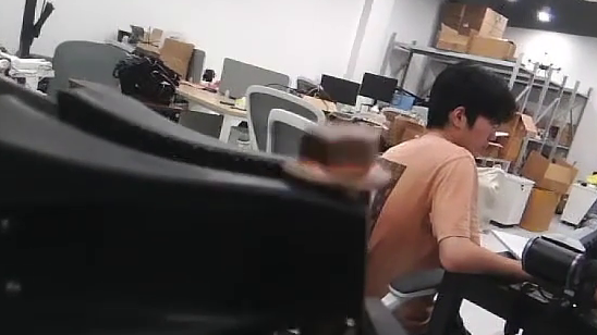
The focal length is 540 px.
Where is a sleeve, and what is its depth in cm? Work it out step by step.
Position in the image: (454, 186)
Edge pixels: (429, 200), (476, 197)
Size in the image = √((476 − 429)² + (200 − 197)²) = 47 px
Real size ≈ 12.1 cm
Distance = focal length × real size / size in the image = 540 × 12.1 / 47 = 139.0 cm
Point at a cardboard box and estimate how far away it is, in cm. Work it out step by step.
Position in the image: (463, 17)
Edge pixels: (442, 17), (507, 23)
Size in the image = √((507 − 442)² + (23 − 17)²) = 65 px
Real size ≈ 76.7 cm
Distance = focal length × real size / size in the image = 540 × 76.7 / 65 = 637.2 cm
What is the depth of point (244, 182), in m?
0.092
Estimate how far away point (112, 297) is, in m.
0.090
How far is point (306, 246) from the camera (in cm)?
9.4
